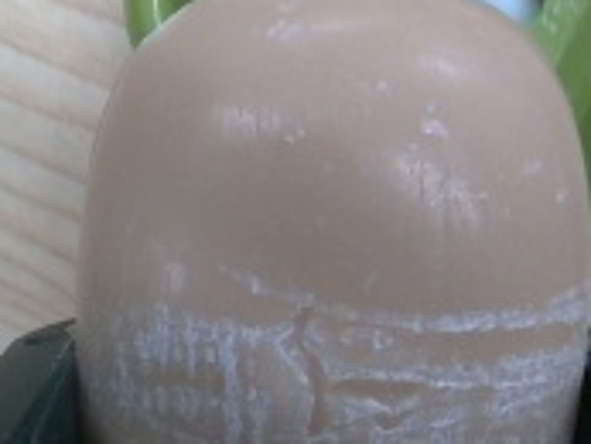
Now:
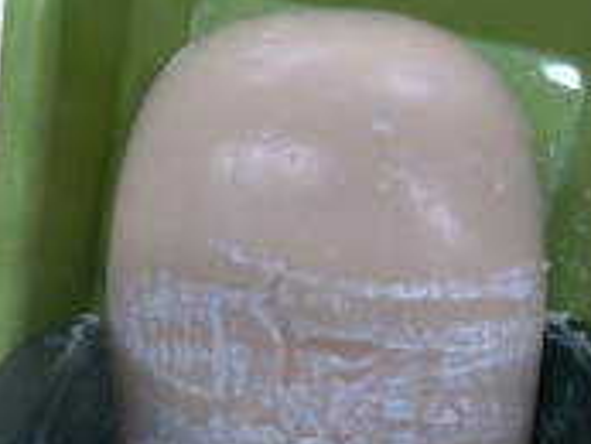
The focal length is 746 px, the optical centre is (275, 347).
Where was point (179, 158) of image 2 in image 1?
moved
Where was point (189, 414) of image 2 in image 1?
moved
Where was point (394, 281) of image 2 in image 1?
moved
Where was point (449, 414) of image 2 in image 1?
moved
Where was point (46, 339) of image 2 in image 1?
on the gripper
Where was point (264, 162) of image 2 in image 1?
moved
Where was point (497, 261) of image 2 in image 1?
moved
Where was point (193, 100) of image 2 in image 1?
moved
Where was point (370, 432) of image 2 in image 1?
moved
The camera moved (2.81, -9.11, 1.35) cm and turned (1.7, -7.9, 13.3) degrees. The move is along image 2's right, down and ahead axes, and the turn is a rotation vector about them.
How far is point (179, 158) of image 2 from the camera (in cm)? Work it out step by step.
In image 1: it moved, so can't triangulate
Estimated depth ≈ 7.7 cm
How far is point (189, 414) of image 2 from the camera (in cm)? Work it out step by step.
In image 1: it moved, so can't triangulate
Estimated depth ≈ 8.1 cm
